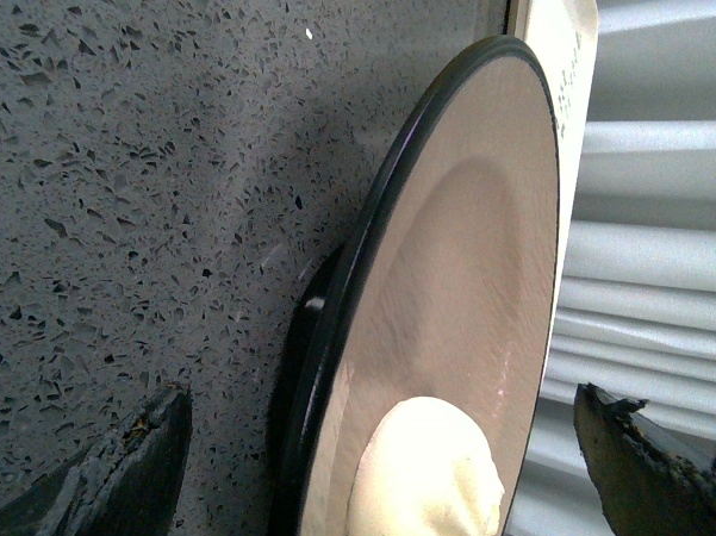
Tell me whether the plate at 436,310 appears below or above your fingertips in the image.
above

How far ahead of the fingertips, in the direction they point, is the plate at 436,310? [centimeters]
8.9 cm

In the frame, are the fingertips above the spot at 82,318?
no

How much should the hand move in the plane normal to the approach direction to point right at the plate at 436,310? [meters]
0.033 m to the right; 0.034 m down

